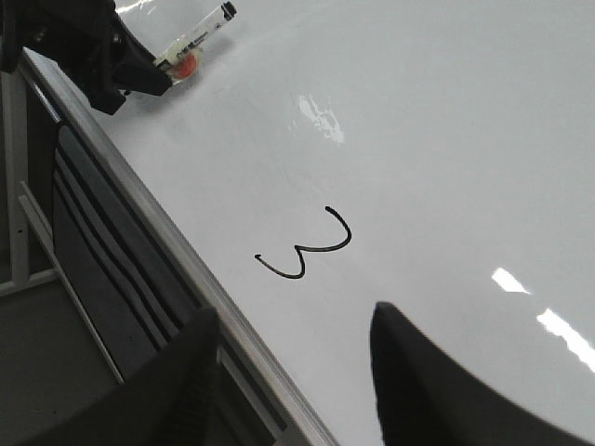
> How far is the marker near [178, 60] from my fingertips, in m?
Approx. 0.383 m
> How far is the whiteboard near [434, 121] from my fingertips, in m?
Approx. 0.274 m
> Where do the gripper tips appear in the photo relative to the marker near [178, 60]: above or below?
Below
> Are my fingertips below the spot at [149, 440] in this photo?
No
